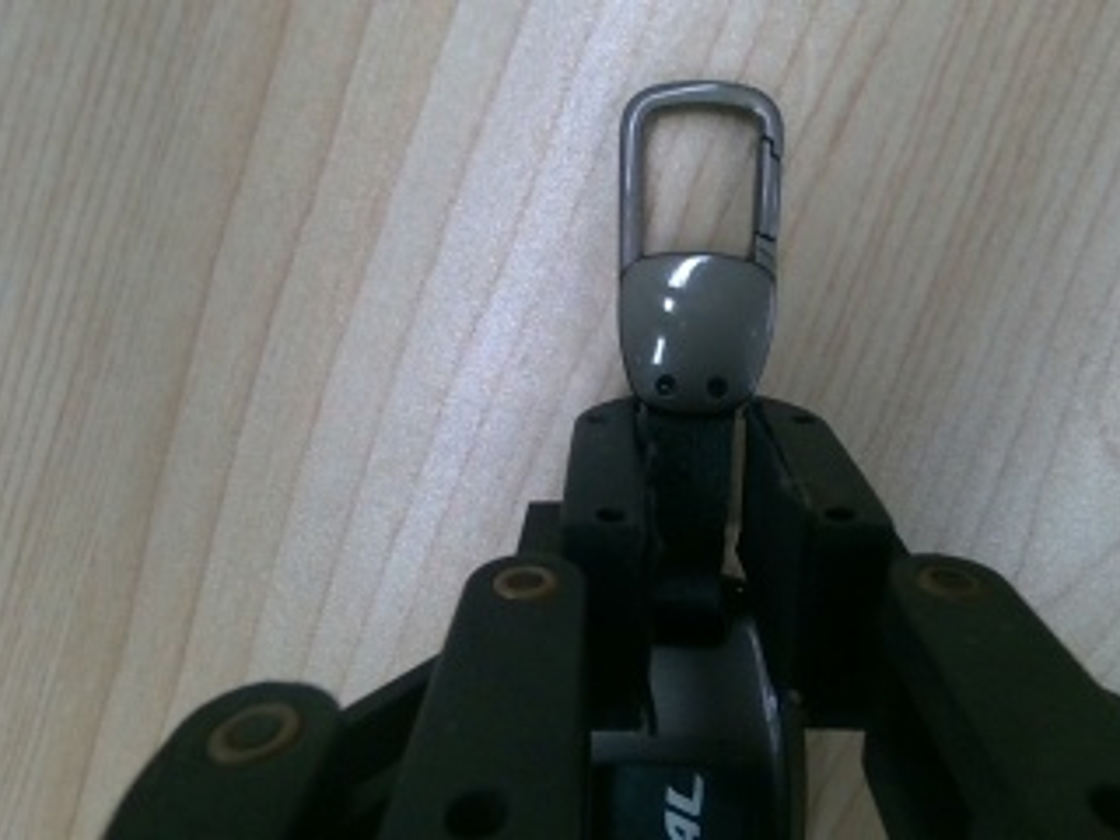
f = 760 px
Query: Not the length, the width: how wide is the metal key fob located at [694, 306]? (Unit: cm) Roughly is fine.
Result: 2 centimeters
Query: Give the depth of the metal key fob located at [694, 306] relative to the camera. (Unit: cm) Roughly is fine.
Result: 8 centimeters
